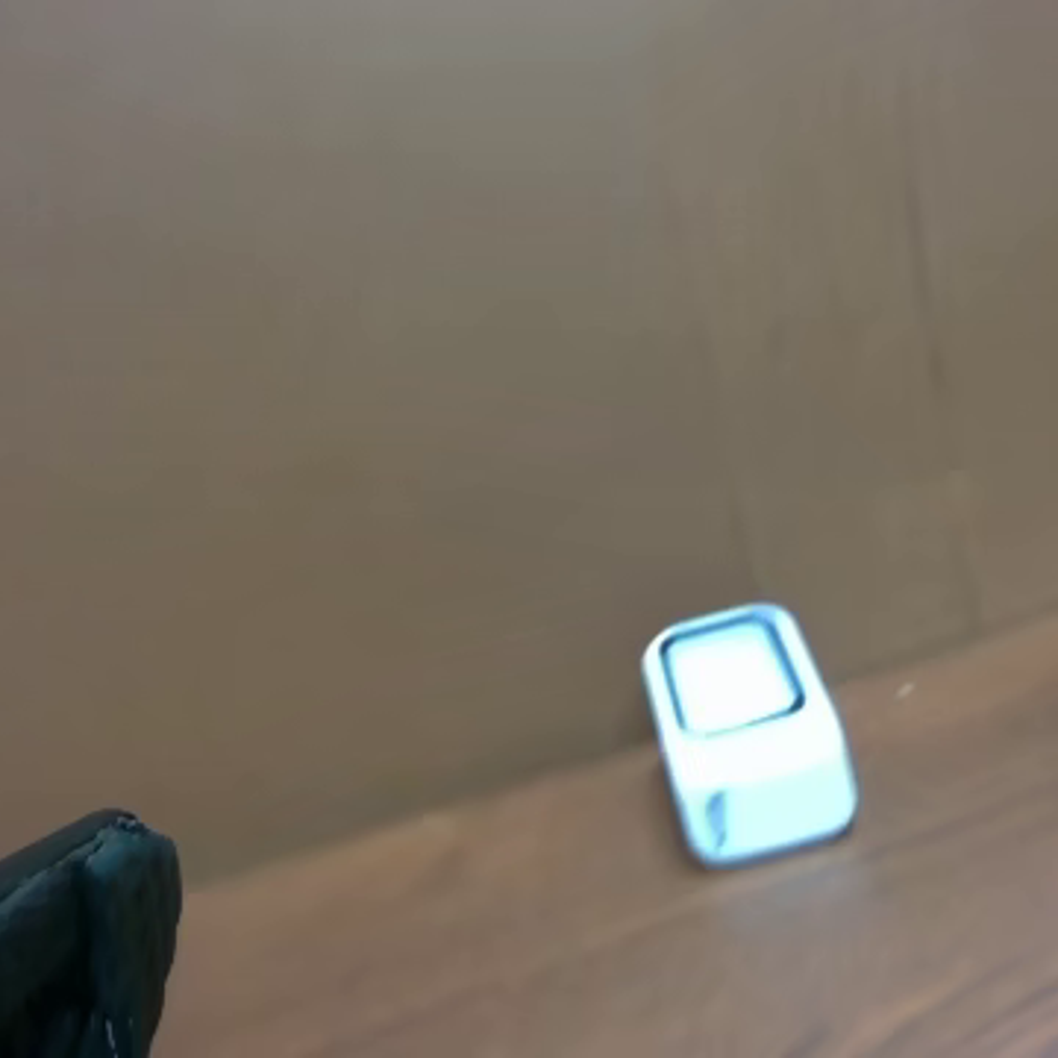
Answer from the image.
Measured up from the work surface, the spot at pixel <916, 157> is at 314 mm.
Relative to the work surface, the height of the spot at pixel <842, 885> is 0 mm.
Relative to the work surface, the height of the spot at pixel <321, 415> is 263 mm.
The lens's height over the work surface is 340 mm.
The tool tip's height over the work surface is 278 mm.
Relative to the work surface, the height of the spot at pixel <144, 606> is 182 mm.
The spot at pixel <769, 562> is 95 mm above the work surface.
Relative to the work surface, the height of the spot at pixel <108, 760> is 92 mm.
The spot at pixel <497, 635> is 99 mm above the work surface.
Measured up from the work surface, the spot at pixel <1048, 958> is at 0 mm.
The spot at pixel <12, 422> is 306 mm above the work surface.
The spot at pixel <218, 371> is 303 mm above the work surface.
